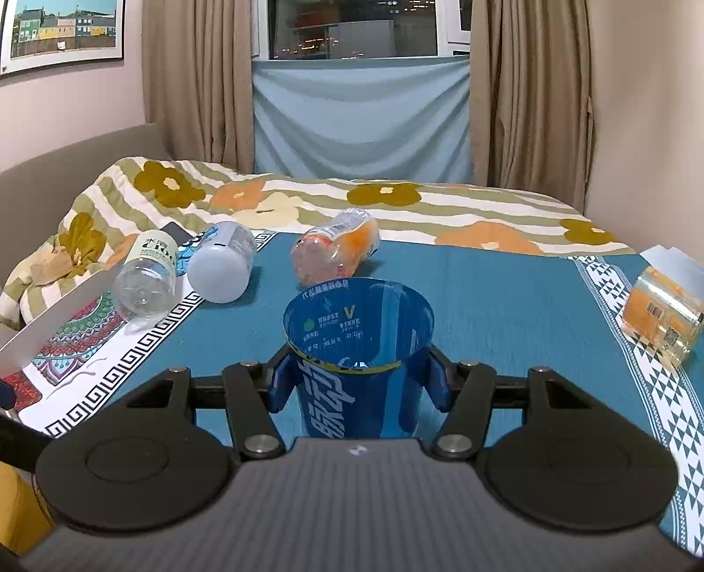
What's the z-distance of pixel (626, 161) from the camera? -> approximately 84.2 centimetres
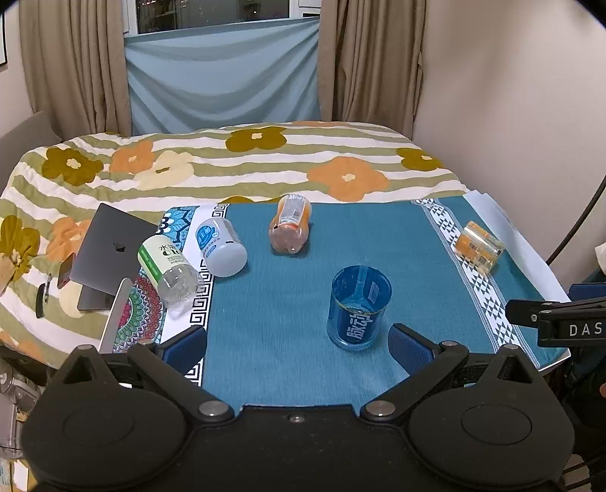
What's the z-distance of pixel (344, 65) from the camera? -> approximately 124.6 centimetres
